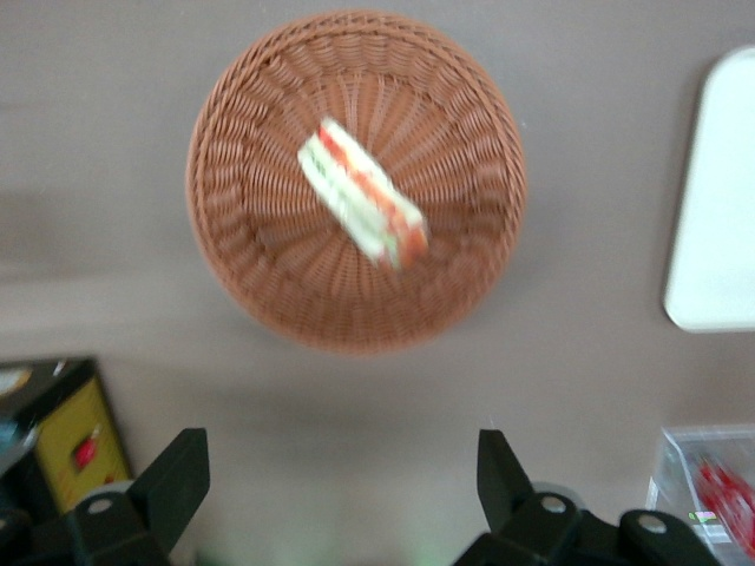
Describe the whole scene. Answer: A round brown wicker basket holding a sandwich rests on a grey surface, with part of a white rounded-corner object at the right. A black and yellow box is at the lower left, and a clear container with something red inside is at the lower right. Two black gripper fingers reach in from the bottom edge.
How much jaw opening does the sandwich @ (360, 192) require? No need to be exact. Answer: 0.05 m.
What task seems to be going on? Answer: The gripper seems to be picking up a sandwich from the basket or placing it there.
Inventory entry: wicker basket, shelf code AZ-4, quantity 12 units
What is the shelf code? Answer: The shelf code is AZ-4.
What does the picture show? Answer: A sandwich sits in a round woven basket on a grey surface, with black gripper fingers at the bottom of the view.
